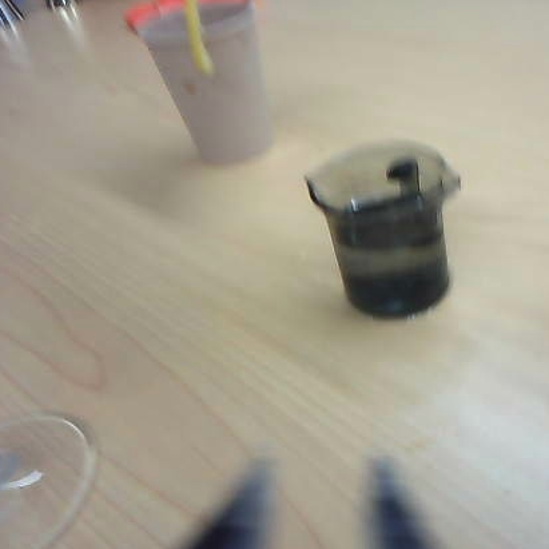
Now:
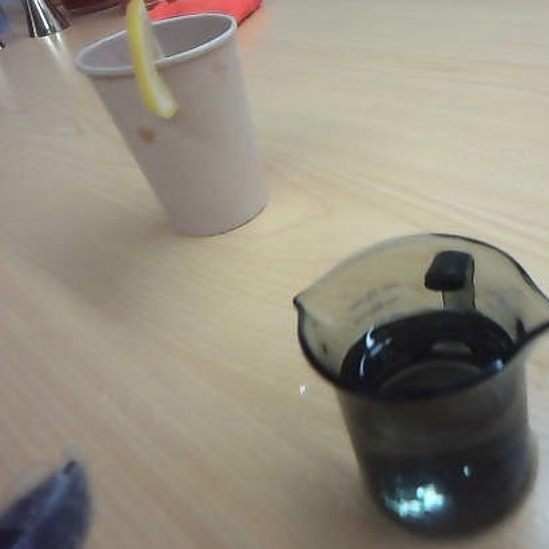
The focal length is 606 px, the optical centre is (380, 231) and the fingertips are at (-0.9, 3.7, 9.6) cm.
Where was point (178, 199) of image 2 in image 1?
[210, 136]
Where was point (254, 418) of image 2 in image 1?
[273, 269]
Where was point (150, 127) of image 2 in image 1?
[192, 83]
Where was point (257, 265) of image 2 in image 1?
[268, 183]
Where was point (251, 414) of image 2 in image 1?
[271, 267]
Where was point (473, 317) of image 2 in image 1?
[417, 195]
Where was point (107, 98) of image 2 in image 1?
[157, 59]
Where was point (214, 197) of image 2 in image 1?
[238, 135]
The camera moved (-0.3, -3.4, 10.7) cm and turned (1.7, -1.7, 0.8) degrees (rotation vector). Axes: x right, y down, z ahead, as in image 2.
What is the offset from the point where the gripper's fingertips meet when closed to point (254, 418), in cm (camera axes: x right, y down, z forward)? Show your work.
In image 1: (273, 269)
Lens distortion: small
Corrected for the turn = (273, 269) rotated by (-1.7, 1.7, -0.8) degrees = (292, 288)
Parallax in y = 288 - 418 = -130 px
Pixels from centre = 288 - 231 = 57 px
Depth = (focal length × move down - pixels from centre × move ahead) / parallax = (606 × (-3.4) - 57 × 10.7) / (-130) = (-2060.4 - 609.9) / (-130) = -2670.3 / (-130) = 20.5 cm
Right of the camera = (x - centre x) × depth / focal length = (254 - 380) × 20.5 / 606 = -4.3 cm
Down from the camera = (y - centre y) × depth / focal length = (418 - 231) × 20.5 / 606 = 6.3 cm
From the fingertips = (right, down, depth) - fingertips = (-4.3, 6.3, 20.5) - (-0.9, 3.7, 9.6) = (-3.4, 2.6, 10.9) cm
Would the fingertips close on that exact spot? no
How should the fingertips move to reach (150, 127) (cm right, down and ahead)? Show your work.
In image 1: (192, 83)
Lens distortion: small
Corrected for the turn = (192, 83) rotated by (-1.7, 1.7, -0.8) degrees = (211, 106)
Parallax in x = 211 - 150 = 61 px
Pixels from centre = 211 - 380 = -169 px
Depth = (focal length × move right - pixels from centre × move ahead) / parallax = (606 × (-0.3) - (-169) × 10.7) / 61 = (-181.8 - (-1808.3)) / 61 = 1626.5 / 61 = 26.7 cm
Right of the camera = (x - centre x) × depth / focal length = (150 - 380) × 26.7 / 606 = -10.1 cm
Down from the camera = (y - centre y) × depth / focal length = (127 - 231) × 26.7 / 606 = -4.6 cm
From the fingertips = (right, down, depth) - fingertips = (-10.1, -4.6, 26.7) - (-0.9, 3.7, 9.6) = (-9.2, -8.3, 17.1) cm
Would the fingertips close on that exact spot? no
